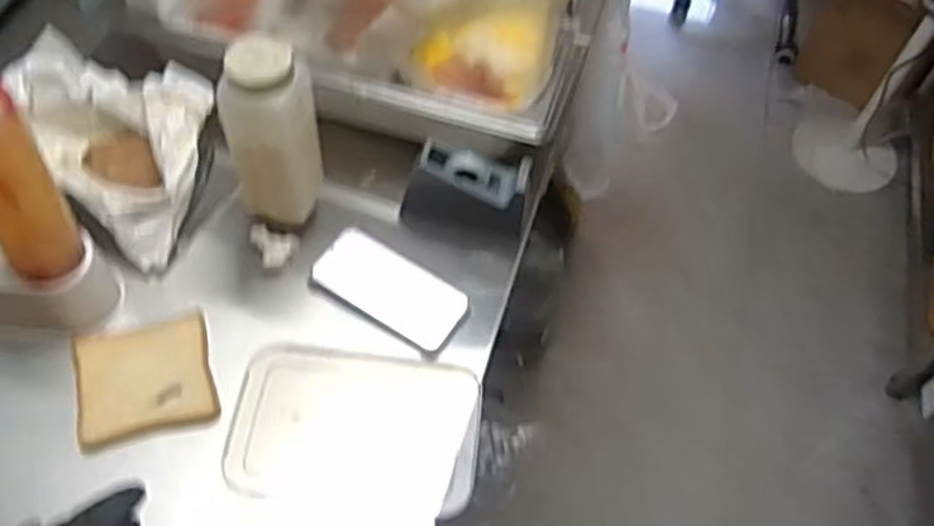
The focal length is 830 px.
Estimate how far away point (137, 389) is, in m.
0.793
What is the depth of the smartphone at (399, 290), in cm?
88.9
